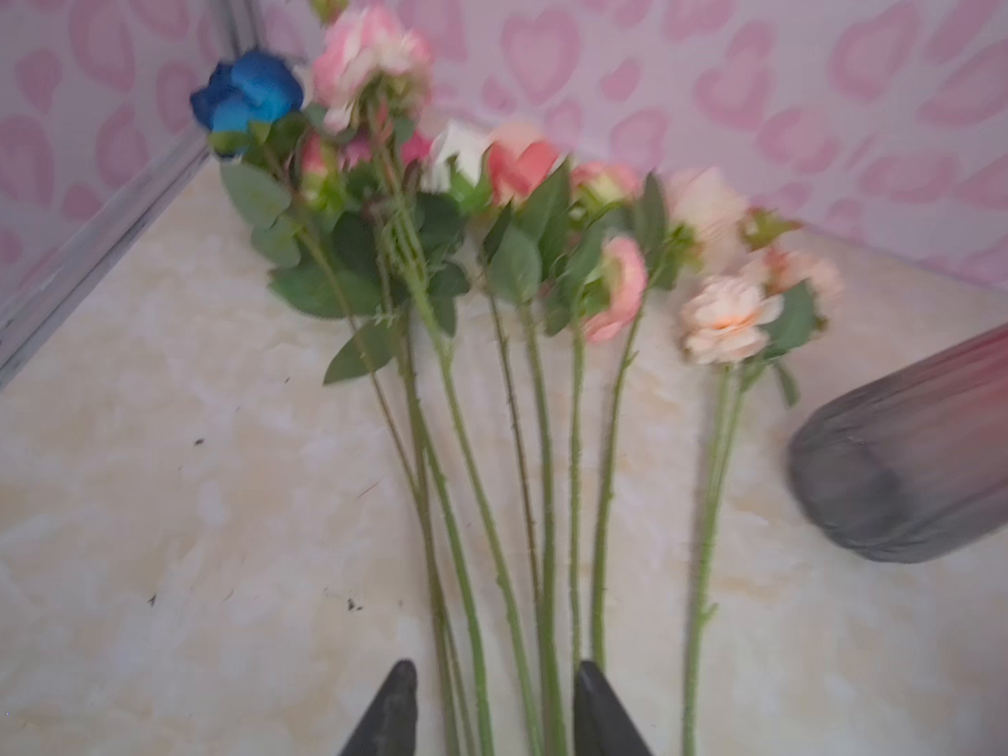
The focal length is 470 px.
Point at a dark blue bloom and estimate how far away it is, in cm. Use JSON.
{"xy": [246, 96], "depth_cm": 29.9}
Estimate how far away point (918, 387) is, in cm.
24.8
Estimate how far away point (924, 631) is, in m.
0.289
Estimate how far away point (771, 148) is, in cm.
44.7
